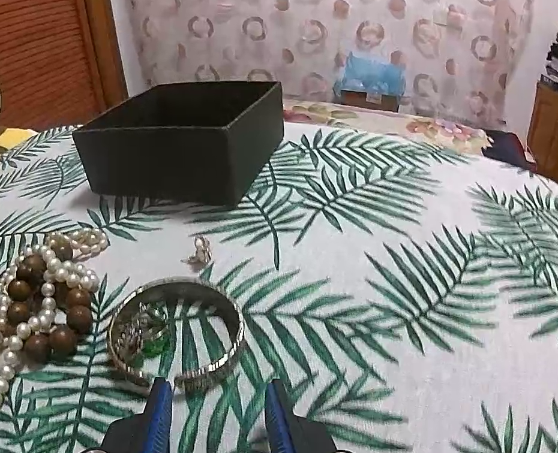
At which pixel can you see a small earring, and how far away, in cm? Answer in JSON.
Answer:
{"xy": [198, 251], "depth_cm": 19.9}

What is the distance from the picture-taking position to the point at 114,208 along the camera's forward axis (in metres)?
0.26

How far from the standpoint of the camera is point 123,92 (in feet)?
6.99

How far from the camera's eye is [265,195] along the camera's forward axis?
0.26 m

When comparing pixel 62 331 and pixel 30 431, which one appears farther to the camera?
pixel 62 331

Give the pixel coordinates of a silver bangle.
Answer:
(213, 368)

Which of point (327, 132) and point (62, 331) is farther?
point (327, 132)

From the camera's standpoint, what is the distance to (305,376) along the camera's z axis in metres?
0.14

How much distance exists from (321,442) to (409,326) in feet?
0.32

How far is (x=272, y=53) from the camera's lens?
1.99 meters

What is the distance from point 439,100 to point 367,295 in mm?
2060

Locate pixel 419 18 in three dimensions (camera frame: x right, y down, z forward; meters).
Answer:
(0.794, -1.159, 1.687)

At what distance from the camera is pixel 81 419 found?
0.12 meters

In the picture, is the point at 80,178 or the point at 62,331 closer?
the point at 62,331

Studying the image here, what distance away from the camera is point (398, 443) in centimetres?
11.8

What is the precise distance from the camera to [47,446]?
108 millimetres

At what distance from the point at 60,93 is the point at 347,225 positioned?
124.2 centimetres

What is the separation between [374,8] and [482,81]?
0.69 meters

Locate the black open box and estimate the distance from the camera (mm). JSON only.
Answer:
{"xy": [184, 147], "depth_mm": 228}

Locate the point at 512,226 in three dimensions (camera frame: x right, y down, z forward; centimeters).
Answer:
(17.6, -0.9, 23.8)

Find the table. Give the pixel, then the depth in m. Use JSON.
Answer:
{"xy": [429, 314], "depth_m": 0.171}
